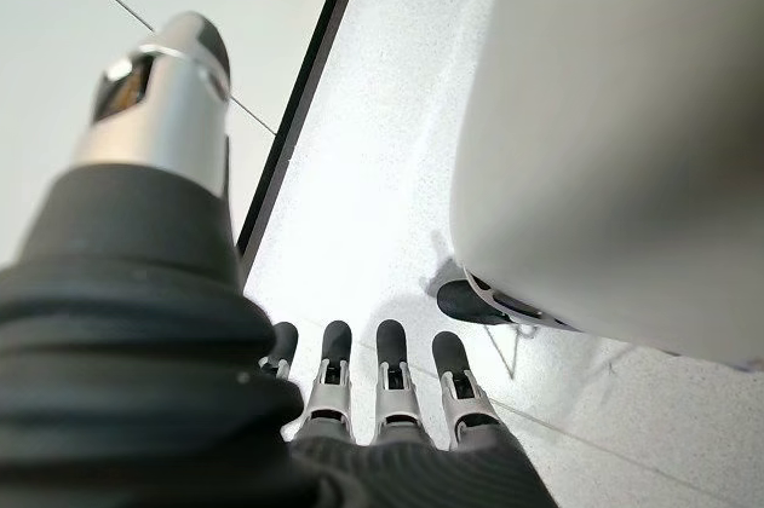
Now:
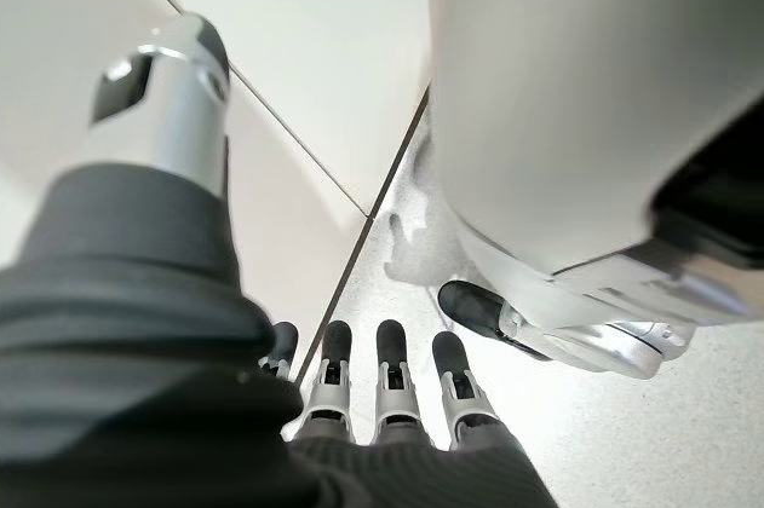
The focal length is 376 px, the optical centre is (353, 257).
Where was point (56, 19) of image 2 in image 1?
out of view
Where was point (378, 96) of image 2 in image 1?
[256, 18]
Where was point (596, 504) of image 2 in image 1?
[482, 356]
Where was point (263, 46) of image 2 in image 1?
out of view
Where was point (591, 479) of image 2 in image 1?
[477, 336]
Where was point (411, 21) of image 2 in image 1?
out of view
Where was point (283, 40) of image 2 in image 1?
out of view
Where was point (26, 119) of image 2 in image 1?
out of view
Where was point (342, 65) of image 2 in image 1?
out of view
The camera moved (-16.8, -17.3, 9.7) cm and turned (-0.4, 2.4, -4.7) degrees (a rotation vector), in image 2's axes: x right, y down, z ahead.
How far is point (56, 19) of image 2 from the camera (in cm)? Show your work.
Same point in image 1: out of view, so can't triangulate
Depth ≈ 17.1 cm
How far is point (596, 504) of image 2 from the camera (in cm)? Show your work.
Same point in image 1: (482, 356)
Lens distortion: too large to triangulate
Depth ≈ 55.2 cm
